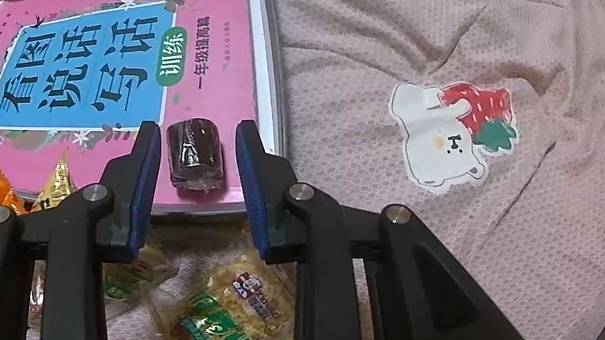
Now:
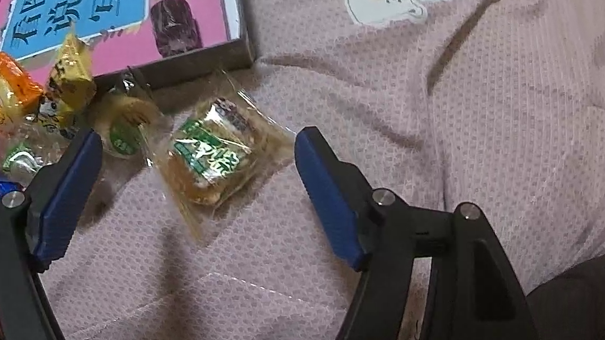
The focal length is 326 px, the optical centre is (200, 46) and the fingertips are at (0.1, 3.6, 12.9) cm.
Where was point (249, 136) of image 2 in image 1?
[271, 323]
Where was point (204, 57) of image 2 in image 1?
[230, 216]
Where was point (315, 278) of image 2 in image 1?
out of view
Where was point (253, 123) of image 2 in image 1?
[277, 306]
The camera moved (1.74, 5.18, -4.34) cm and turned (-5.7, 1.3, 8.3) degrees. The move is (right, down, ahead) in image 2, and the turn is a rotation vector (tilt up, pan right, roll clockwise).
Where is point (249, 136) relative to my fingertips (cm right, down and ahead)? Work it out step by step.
Match in image 1: (271, 323)
Lens distortion: too large to triangulate
Estimated depth ~ 14.5 cm
Right of the camera = (x - centre x) * depth / focal length = (249 - 200) * 14.5 / 326 = 2.2 cm
Down from the camera = (y - centre y) * depth / focal length = (136 - 46) * 14.5 / 326 = 4.0 cm
Offset = (right, down, depth) - fingertips = (2.2, 4.0, 14.5) - (0.1, 3.6, 12.9) = (2.1, 0.4, 1.6) cm
Would closing now pinch that exact spot? maybe
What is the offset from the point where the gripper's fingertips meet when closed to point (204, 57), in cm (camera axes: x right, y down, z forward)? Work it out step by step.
Match in image 1: (230, 216)
Lens distortion: too large to triangulate
Estimated depth ~ 17.8 cm
Right of the camera = (x - centre x) * depth / focal length = (204 - 200) * 17.8 / 326 = 0.2 cm
Down from the camera = (y - centre y) * depth / focal length = (57 - 46) * 17.8 / 326 = 0.6 cm
Offset = (right, down, depth) - fingertips = (0.2, 0.6, 17.8) - (0.1, 3.6, 12.9) = (0.1, -3.0, 4.9) cm
Would closing now pinch that exact spot? no
